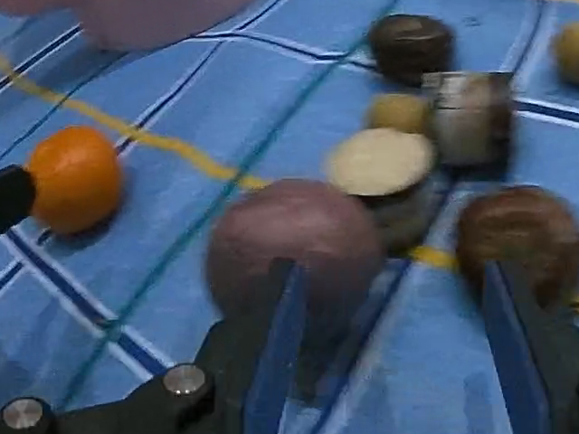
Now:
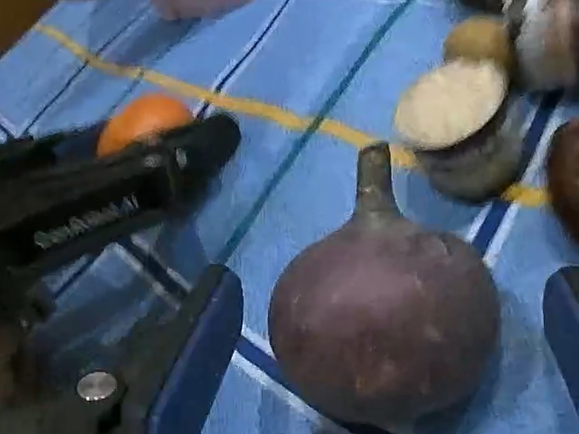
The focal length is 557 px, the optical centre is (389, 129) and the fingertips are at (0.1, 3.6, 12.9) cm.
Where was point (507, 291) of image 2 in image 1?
[411, 338]
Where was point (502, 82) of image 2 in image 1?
[429, 149]
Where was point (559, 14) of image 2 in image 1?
[479, 95]
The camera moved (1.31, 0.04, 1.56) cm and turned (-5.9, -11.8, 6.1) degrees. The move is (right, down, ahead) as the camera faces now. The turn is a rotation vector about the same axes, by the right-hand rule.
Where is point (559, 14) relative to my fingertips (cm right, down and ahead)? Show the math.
Match in image 1: (479, 95)
Lens distortion: too large to triangulate
Depth ≈ 15.7 cm
Right of the camera ≈ 5.0 cm
Down from the camera ≈ -3.4 cm
Offset = (right, down, depth) − fingertips = (5.0, -3.4, 15.7) − (0.1, 3.6, 12.9) = (4.9, -7.0, 2.8) cm
If I closed now, would that point be between the fingertips? no
